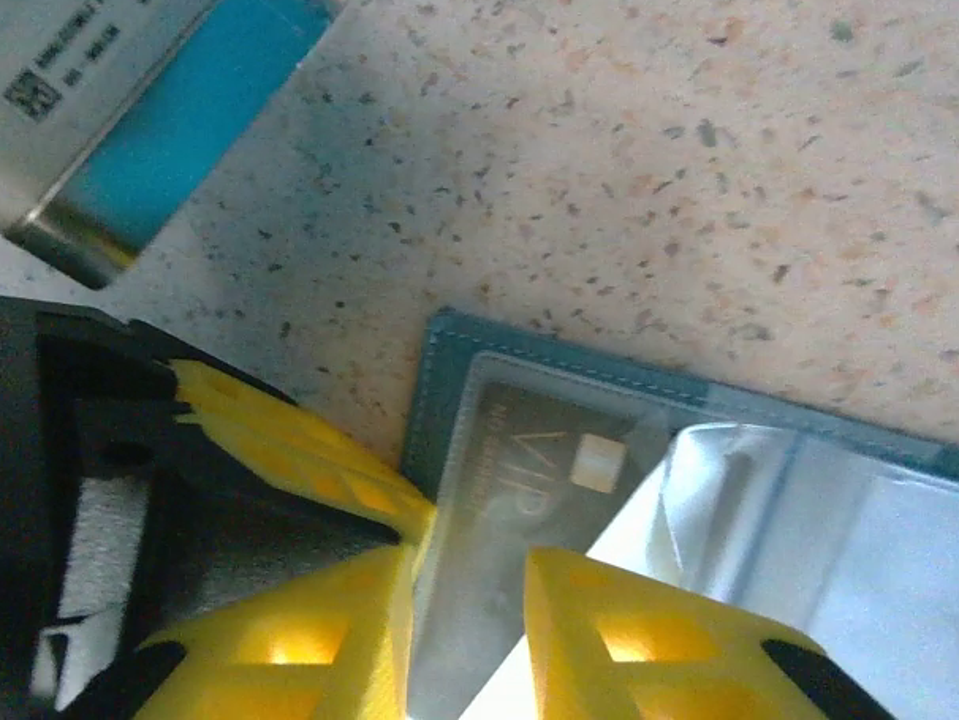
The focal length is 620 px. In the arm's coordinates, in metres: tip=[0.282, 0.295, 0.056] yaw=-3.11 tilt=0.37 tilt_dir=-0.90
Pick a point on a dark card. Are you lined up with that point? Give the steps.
Dark card: at (557, 458)
Where the gripper would land: (511, 474)
Error right in the image ≈ 0.010 m
Error up in the image ≈ 0.005 m
Image right, in the arm's axes = (cos(yaw), sin(yaw)) = (cos(-3.11), sin(-3.11)) = (-1.000, -0.032)
Image up, in the arm's axes = (-sin(yaw), cos(yaw)) = (0.032, -1.000)
Move = error right · image right + error up · image up = 0.010 · (-1.000, -0.032) + 0.005 · (0.032, -1.000) = (-0.010, -0.005) m
New position = tip + move = (0.282, 0.295) + (-0.010, -0.005) = (0.272, 0.290) m
Distance to move = √((-0.010)² + (-0.005)²) = 0.011 m
Lined up (within 0.02 m)? 0.011 < 0.02, so yes
